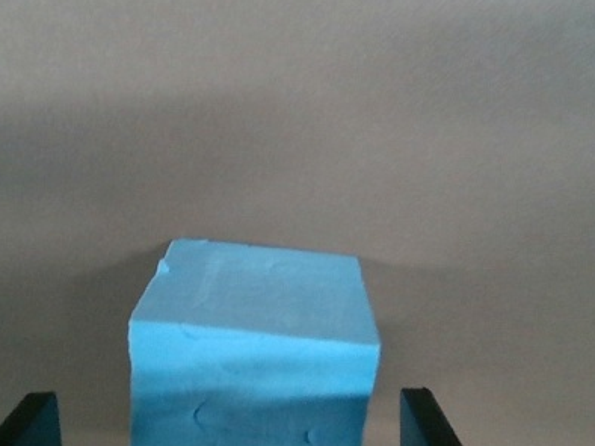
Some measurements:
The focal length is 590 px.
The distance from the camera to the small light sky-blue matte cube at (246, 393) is 14.1 centimeters.
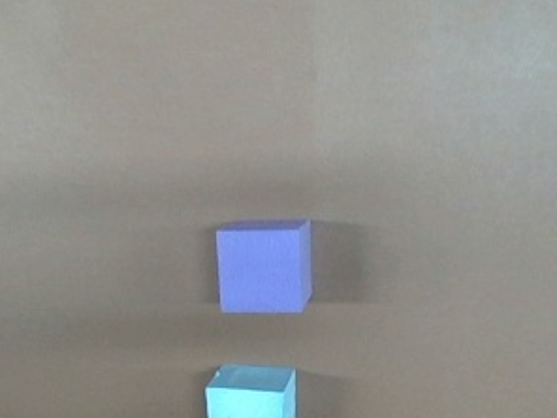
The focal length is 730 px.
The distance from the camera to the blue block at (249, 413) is 53.3 centimeters.
